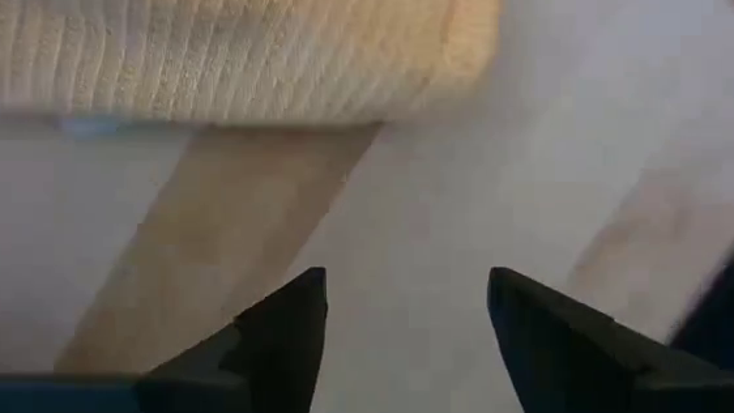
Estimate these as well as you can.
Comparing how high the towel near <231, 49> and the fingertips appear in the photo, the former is higher.
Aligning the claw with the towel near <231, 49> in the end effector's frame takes 4.6 centimeters to the left and 5.8 centimeters up.
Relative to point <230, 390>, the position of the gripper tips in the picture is higher.
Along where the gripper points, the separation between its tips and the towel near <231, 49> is 1.8 centimeters.
